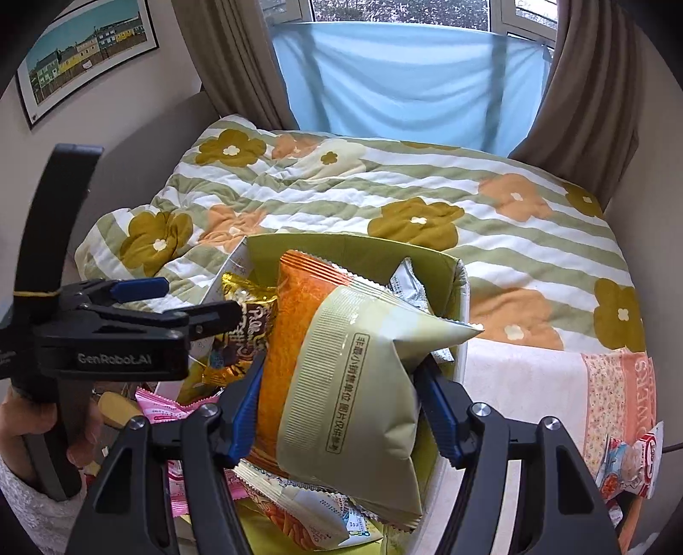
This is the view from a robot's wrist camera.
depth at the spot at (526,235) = 586 millimetres
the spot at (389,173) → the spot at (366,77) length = 597 millimetres
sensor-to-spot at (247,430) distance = 76 millimetres
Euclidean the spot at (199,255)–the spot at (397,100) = 1069 millimetres
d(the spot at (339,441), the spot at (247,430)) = 32 millimetres
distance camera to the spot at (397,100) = 961 millimetres
